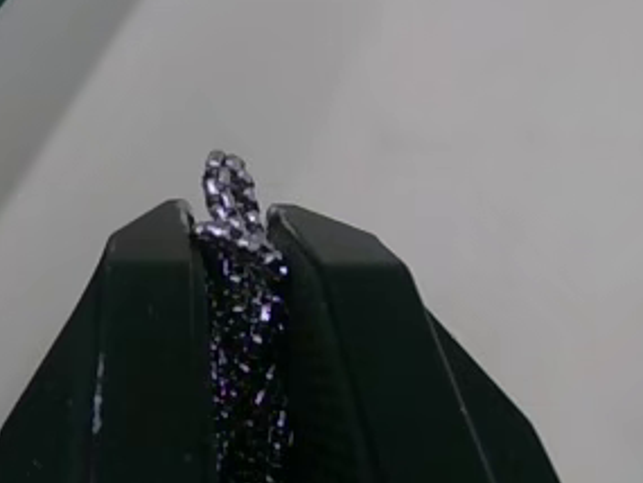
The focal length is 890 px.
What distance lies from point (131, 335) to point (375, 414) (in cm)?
1.9

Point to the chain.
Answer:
(238, 292)

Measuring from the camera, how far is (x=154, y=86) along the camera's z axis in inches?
7.74

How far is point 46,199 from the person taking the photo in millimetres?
177

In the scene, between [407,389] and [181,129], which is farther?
[181,129]

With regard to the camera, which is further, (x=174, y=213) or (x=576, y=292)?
(x=576, y=292)

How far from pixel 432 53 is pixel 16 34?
0.325ft

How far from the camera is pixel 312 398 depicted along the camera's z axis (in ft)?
0.25

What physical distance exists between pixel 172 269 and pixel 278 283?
14 millimetres

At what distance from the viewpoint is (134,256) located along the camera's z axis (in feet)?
0.25

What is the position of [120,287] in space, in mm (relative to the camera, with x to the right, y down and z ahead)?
(-17, 4, 73)

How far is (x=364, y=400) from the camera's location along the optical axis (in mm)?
68

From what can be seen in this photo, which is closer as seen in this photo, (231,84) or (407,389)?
(407,389)

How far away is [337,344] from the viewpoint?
72mm

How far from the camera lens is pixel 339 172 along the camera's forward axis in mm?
195

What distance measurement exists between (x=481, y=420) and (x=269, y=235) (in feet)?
0.10

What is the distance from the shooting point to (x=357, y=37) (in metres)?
0.21

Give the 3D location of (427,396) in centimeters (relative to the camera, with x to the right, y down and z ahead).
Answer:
(0.8, 1.2, 7.0)
